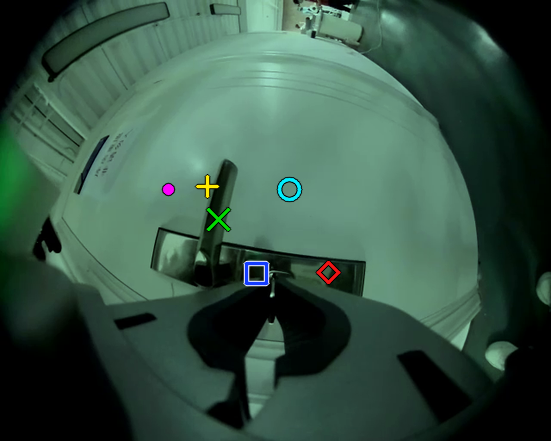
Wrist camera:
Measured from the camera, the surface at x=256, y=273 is 0.156 metres away.
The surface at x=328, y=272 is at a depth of 0.163 metres.
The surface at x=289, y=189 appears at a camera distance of 0.198 metres.
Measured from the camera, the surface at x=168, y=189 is 0.195 metres away.
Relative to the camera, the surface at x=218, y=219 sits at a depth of 0.120 metres.
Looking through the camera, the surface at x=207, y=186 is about 0.197 metres away.
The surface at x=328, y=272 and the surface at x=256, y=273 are 0.096 metres apart.
